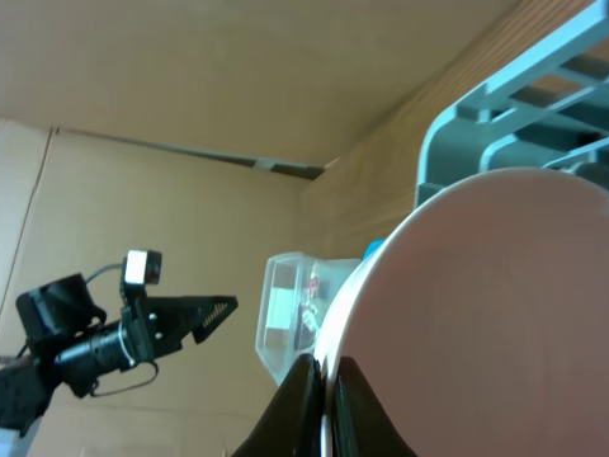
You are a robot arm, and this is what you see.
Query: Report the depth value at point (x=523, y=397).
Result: Close to 5.7 in.
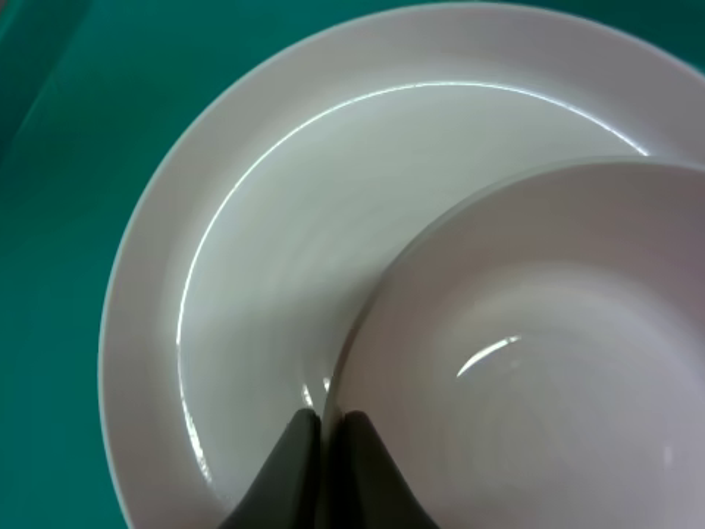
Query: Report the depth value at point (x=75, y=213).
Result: Close to 6.0 in.
